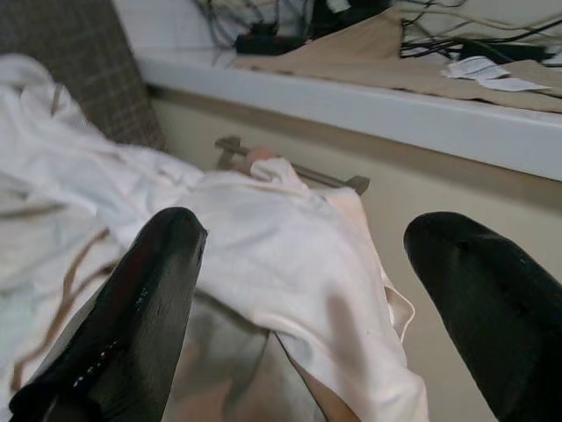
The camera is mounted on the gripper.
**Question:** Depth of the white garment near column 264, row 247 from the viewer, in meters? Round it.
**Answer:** 0.22 m.

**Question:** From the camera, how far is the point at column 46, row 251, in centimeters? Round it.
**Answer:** 26 cm.

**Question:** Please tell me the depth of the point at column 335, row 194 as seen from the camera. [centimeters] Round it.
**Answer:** 32 cm.

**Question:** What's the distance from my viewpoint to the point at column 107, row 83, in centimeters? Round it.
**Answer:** 47 cm.

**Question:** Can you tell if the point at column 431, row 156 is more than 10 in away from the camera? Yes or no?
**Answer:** Yes.

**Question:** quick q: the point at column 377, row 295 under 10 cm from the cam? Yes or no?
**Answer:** No.

